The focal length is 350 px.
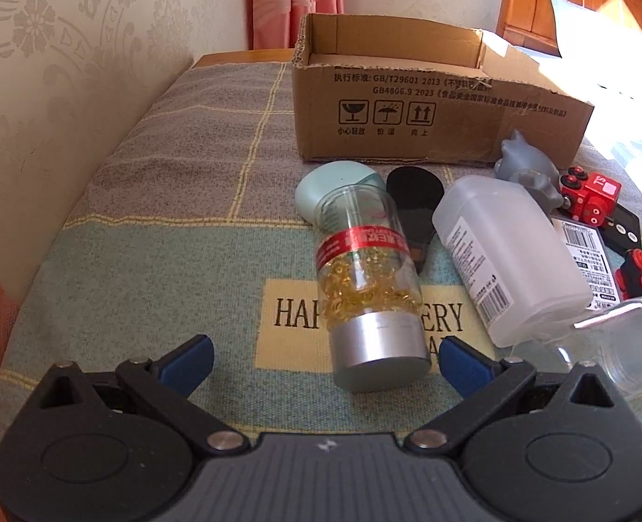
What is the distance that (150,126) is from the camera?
0.943ft

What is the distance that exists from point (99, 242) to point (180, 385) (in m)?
0.151

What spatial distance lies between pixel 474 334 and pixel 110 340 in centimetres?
19.6

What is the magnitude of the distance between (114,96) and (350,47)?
298mm

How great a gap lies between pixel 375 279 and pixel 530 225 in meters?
0.091

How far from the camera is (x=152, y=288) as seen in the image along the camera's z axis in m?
0.183

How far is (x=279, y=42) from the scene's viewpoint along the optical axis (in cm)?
78.5

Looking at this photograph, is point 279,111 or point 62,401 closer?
point 62,401

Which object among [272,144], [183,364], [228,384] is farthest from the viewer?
[272,144]

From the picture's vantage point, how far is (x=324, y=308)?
0.149 meters

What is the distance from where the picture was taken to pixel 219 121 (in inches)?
11.43

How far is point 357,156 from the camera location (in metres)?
0.251

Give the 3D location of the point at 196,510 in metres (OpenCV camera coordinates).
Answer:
(-0.019, 0.038, 0.041)

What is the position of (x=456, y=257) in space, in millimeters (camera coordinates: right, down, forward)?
(71, -2, 171)

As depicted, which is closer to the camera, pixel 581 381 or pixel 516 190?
pixel 581 381

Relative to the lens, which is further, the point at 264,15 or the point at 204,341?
the point at 264,15

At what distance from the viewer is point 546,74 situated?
262 millimetres

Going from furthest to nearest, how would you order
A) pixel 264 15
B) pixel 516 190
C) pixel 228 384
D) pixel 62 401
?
pixel 264 15
pixel 516 190
pixel 228 384
pixel 62 401

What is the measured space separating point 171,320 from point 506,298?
16.6 centimetres

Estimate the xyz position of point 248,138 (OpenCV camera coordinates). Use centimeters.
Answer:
(-6.3, -10.5, 27.9)

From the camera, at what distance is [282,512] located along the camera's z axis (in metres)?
0.042

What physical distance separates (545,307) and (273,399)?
0.418ft

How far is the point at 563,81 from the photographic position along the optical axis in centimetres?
23.9
